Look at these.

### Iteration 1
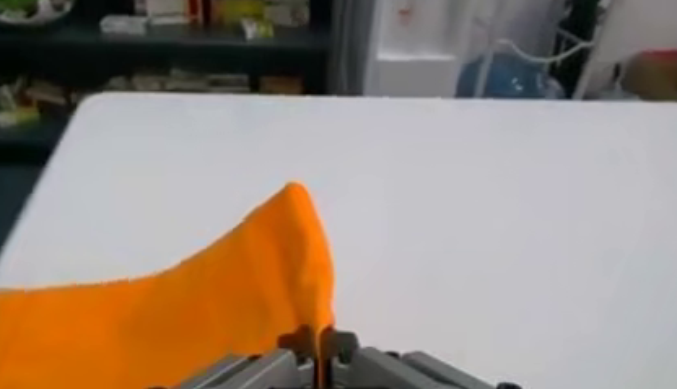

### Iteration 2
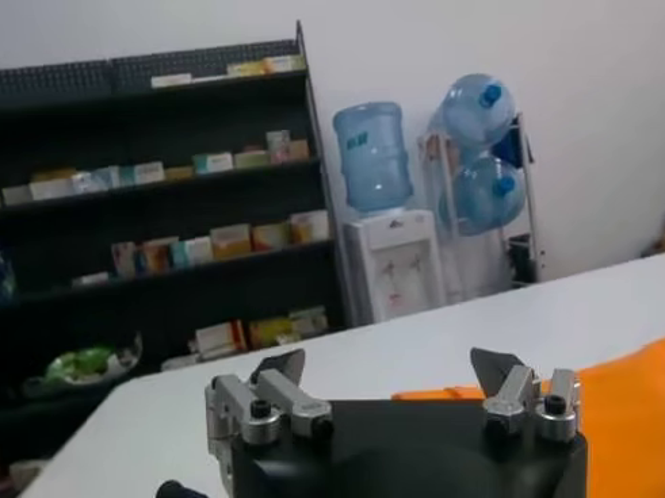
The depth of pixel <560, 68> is 2.033 m.
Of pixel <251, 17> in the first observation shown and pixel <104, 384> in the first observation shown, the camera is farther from pixel <251, 17> in the first observation shown.
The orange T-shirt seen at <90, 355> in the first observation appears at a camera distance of 0.307 m.
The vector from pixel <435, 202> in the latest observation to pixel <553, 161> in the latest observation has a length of 0.673 m.
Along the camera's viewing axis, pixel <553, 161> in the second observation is 2.089 m out.
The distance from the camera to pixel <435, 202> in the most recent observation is 1.955 m.
